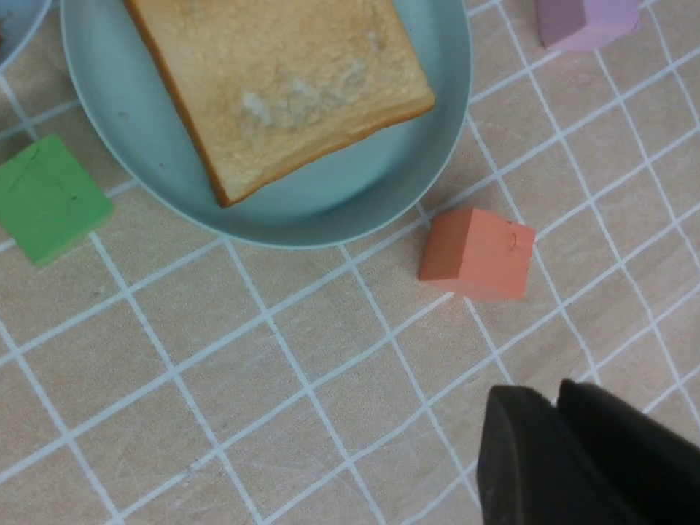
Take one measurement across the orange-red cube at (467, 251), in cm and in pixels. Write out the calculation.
True size ≈ 4.8 cm
Endpoints: (427, 241), (528, 268)
Size in the image = √((528 - 427)² + (268 - 241)²) = 105 px
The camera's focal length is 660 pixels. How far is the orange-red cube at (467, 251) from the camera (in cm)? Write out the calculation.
Depth = focal length × true size / size in the image = 660 × 4.8 / 105 = 30.2 cm
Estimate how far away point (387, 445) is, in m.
0.313
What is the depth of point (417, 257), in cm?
32.7
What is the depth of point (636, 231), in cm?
37.3
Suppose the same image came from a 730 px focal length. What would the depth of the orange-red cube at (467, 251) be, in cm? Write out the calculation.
Depth = focal length × true size / size in the image = 730 × 4.8 / 105 = 33.4 cm
